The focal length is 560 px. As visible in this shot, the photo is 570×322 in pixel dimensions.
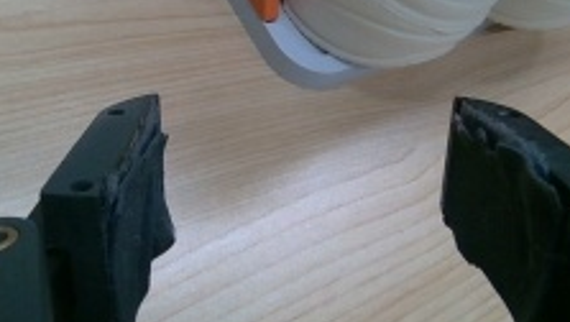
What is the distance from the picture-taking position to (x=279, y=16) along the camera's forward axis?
0.233 meters

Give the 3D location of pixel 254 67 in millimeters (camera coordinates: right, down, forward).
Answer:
(-13, -39, 230)

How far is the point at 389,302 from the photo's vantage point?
0.208 m

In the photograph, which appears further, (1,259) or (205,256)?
(205,256)

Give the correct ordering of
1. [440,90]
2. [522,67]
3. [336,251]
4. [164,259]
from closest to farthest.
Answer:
[164,259], [336,251], [440,90], [522,67]

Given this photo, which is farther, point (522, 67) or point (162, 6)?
point (522, 67)

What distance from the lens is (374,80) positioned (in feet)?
0.835

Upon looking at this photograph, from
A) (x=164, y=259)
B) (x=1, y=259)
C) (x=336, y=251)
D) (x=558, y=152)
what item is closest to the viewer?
(x=1, y=259)

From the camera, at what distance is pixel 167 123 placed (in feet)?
0.662

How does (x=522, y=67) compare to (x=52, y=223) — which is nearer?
(x=52, y=223)

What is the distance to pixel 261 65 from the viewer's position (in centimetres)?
23.2

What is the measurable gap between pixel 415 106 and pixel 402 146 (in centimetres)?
2.5

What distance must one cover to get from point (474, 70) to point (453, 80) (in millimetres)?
18

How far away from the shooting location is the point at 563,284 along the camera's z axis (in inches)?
3.13

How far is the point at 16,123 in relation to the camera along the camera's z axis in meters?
0.179

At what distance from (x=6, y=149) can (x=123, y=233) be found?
118 millimetres

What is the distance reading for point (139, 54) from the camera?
0.688 feet

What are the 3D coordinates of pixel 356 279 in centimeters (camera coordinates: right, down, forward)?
(2.6, 4.3, 20.7)

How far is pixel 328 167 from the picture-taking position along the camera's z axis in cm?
22.3

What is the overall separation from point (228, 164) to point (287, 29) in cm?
6.6

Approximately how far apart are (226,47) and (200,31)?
0.012 metres

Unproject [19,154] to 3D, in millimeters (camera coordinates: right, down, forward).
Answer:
(-86, -2, 175)

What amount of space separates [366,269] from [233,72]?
0.093 m
